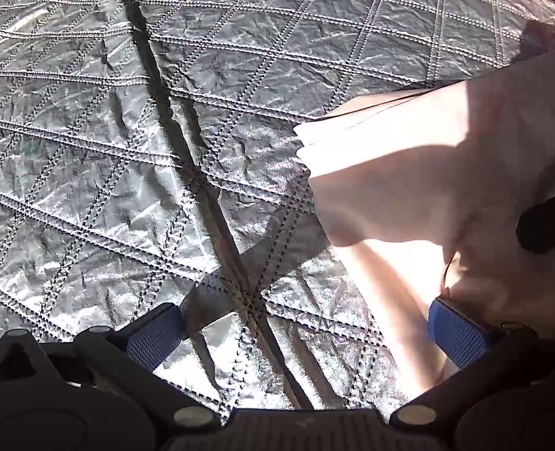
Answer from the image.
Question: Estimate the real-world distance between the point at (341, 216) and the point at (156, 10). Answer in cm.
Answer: Approximately 23.2cm.

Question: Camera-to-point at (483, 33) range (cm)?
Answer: Approximately 23.2cm.

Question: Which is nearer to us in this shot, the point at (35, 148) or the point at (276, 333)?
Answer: The point at (276, 333).

